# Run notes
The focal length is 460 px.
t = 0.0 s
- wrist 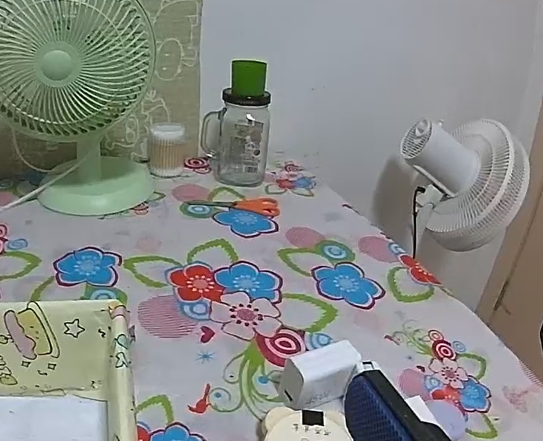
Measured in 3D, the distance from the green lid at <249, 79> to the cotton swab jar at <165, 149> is 17.1 centimetres.
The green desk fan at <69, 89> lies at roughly 44.7 centimetres from the camera.
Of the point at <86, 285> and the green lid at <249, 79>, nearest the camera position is the point at <86, 285>.
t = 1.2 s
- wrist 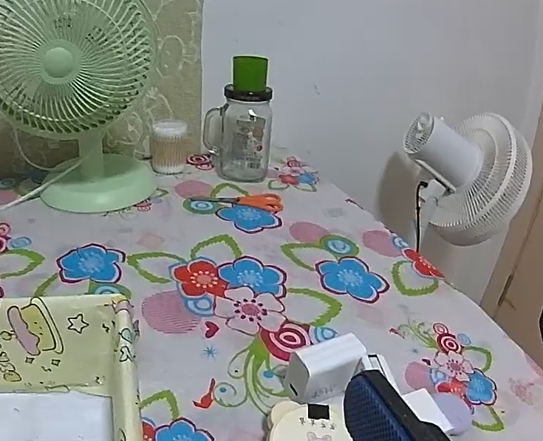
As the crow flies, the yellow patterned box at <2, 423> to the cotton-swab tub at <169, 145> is 50.2 centimetres.
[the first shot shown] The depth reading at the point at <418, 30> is 89.2 centimetres.
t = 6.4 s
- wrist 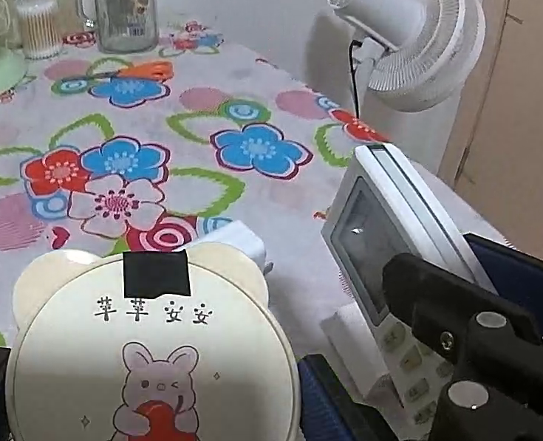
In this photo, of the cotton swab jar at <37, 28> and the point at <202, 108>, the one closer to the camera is the point at <202, 108>.
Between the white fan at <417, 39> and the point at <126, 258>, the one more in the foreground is the point at <126, 258>.
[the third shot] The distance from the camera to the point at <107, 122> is 39.3 centimetres.
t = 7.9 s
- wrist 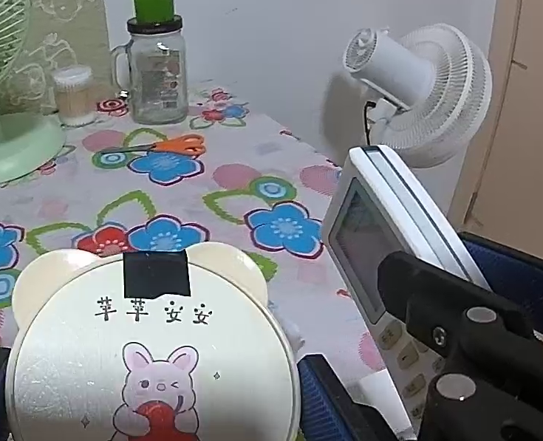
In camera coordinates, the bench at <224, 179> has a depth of 48.8 centimetres.
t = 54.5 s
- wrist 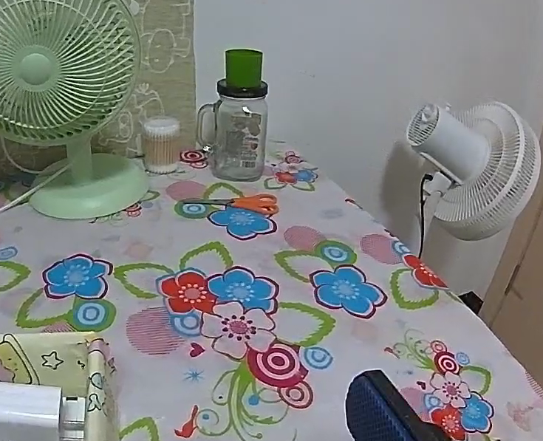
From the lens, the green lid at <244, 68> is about 59.5 centimetres away.
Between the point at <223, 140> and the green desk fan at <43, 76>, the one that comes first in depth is the green desk fan at <43, 76>.
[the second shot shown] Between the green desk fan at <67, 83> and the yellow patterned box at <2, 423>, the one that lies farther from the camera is the green desk fan.
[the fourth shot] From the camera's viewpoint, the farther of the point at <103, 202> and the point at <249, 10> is the point at <249, 10>.
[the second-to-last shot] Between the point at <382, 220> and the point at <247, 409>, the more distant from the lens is the point at <382, 220>.
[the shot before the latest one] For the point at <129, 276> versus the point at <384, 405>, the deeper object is the point at <384, 405>.
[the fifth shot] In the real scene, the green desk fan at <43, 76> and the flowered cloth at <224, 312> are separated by 30.1 centimetres, point to point.
